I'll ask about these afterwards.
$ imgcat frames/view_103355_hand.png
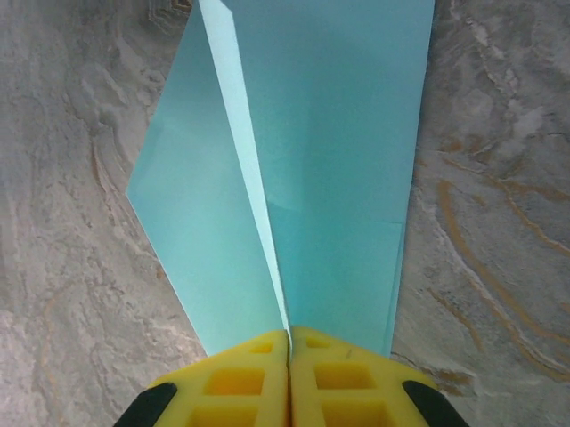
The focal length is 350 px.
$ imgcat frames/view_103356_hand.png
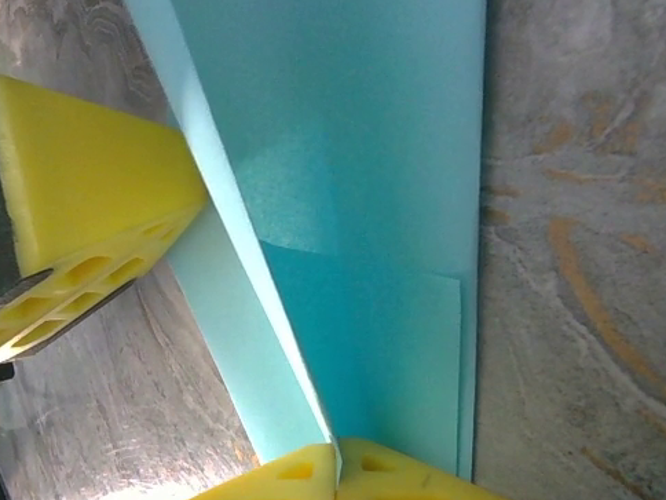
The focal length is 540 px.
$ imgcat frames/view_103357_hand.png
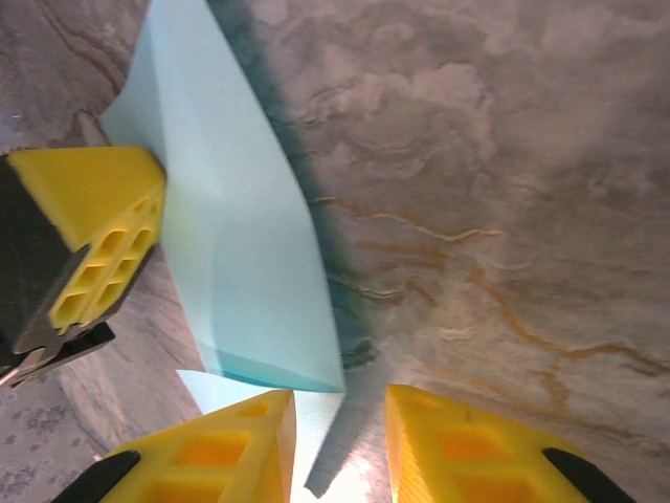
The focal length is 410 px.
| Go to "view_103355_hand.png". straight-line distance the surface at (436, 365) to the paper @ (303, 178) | 62 mm |
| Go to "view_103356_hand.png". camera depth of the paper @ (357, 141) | 84 mm |
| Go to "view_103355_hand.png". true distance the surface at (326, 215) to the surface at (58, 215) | 112 mm |
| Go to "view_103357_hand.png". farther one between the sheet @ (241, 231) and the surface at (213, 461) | the sheet @ (241, 231) |
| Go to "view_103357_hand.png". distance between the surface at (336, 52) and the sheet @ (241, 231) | 61 mm |
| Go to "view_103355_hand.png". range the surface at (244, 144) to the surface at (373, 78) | 47 mm |
